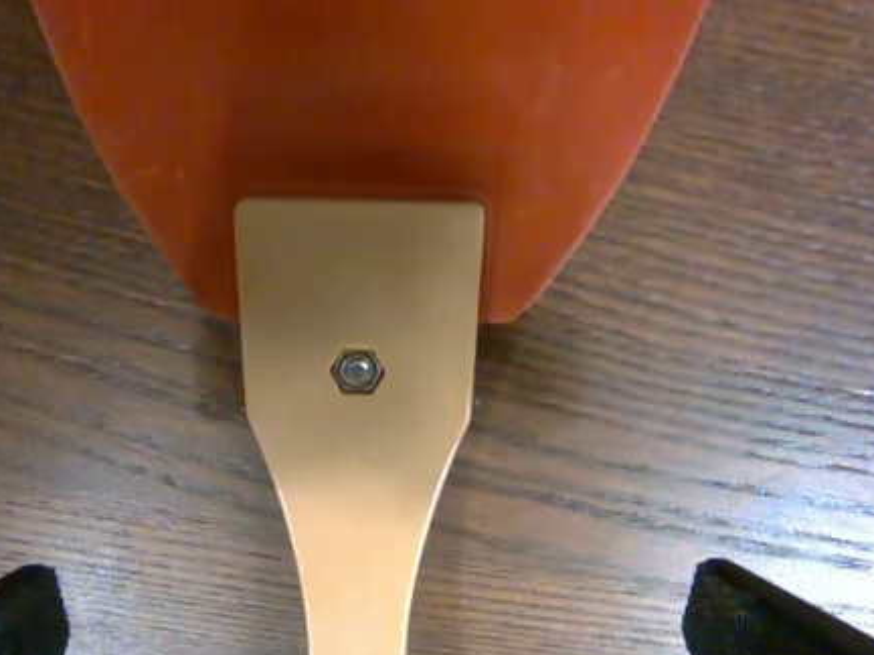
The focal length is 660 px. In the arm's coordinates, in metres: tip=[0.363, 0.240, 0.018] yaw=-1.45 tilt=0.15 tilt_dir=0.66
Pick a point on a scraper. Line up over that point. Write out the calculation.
Scraper: pixel (361, 465)
Going straight down, the gripper lands at: (379, 552)
Gap right in the picture ≈ -0.003 m
Gap up in the picture ≈ 0.015 m
Picture right, in the arm's axes = (cos(yaw), sin(yaw)) = (cos(-1.45), sin(-1.45)) = (0.121, -0.993)
Picture up, in the arm's axes = (-sin(yaw), cos(yaw)) = (0.993, 0.121)
Move = gap right × picture right + gap up × picture up = -0.003 × (0.121, -0.993) + 0.015 × (0.993, 0.121) = (0.015, 0.005) m
New position = tip + move = (0.363, 0.240) + (0.015, 0.005) = (0.378, 0.245) m
Distance to move = √(0.015² + 0.005²) = 0.016 m
Already lined up (within 0.02 m)? 0.016 < 0.02, so yes
